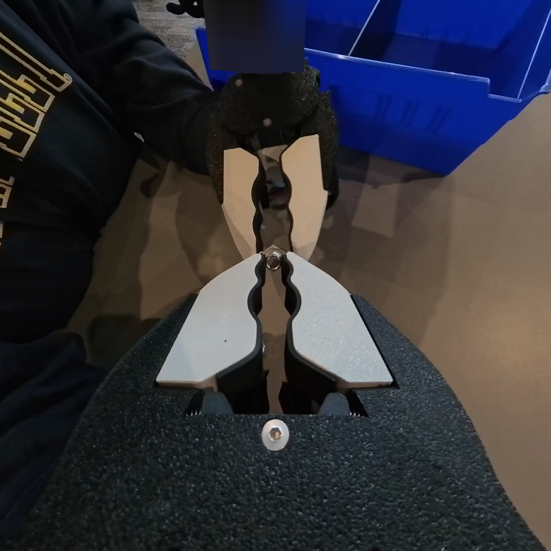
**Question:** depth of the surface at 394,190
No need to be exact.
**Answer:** 10 in

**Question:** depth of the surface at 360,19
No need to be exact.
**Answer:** 12 in

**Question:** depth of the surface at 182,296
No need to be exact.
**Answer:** 10 in

